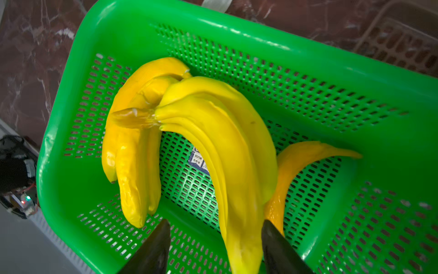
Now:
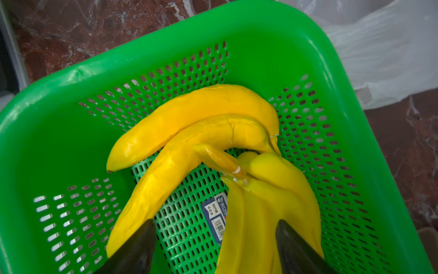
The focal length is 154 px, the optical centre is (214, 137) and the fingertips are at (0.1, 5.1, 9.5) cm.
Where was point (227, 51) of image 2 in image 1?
[108, 57]
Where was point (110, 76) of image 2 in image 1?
[62, 127]
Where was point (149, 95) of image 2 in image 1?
[100, 116]
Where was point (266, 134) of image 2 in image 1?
[172, 77]
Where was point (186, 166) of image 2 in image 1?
[132, 139]
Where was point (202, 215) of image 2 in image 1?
[194, 169]
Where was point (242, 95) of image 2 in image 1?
[142, 71]
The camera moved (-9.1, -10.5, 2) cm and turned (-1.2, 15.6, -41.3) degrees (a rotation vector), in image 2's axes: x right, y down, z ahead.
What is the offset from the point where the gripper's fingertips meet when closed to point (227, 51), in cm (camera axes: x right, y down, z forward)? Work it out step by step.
In image 1: (108, 57)
Lens distortion: small
With the camera's turn undone = (108, 57) rotated by (1.2, -15.6, 41.3) degrees = (141, -39)
Parallax in y = -39 - 51 = -90 px
Pixels from centre = -39 - 137 = -176 px
Depth = (focal length * move down - pixels from centre * move ahead) / parallax = (154 * (-10.5) - (-176) * 2) / (-90) = (-1617 - (-352)) / (-90) = -1265 / (-90) = 14.1 cm
Right of the camera ≈ 1.3 cm
Down from the camera ≈ -7.4 cm
Offset = (right, down, depth) - fingertips = (1.3, -7.4, 14.1) - (0.1, 5.1, 9.5) = (1.2, -12.5, 4.6) cm
If I closed now, would that point be between the fingertips? no
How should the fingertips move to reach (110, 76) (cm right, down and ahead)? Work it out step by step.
In image 1: (62, 127)
Lens distortion: small
With the camera's turn undone = (62, 127) rotated by (1.2, -15.6, 41.3) degrees = (20, -35)
Parallax in y = -35 - 76 = -111 px
Pixels from centre = -35 - 137 = -172 px
Depth = (focal length * move down - pixels from centre * move ahead) / parallax = (154 * (-10.5) - (-172) * 2) / (-111) = (-1617 - (-344)) / (-111) = -1273 / (-111) = 11.5 cm
Right of the camera ≈ -7.8 cm
Down from the camera ≈ -4.3 cm
Offset = (right, down, depth) - fingertips = (-7.8, -4.3, 11.5) - (0.1, 5.1, 9.5) = (-7.9, -9.4, 2.0) cm
If I closed now, would that point be between the fingertips? no
